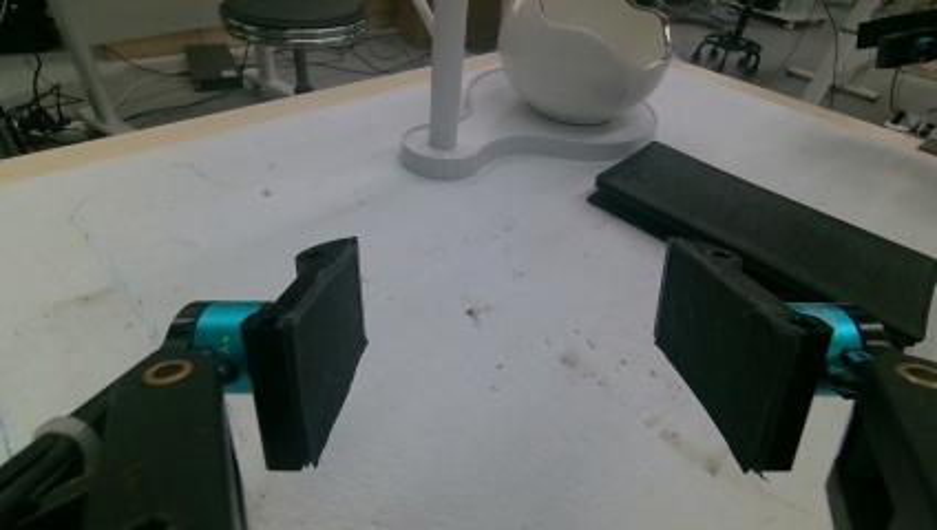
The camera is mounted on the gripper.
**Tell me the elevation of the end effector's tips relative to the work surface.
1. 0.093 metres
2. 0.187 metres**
1

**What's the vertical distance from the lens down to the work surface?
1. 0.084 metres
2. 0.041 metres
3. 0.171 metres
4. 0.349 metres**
3

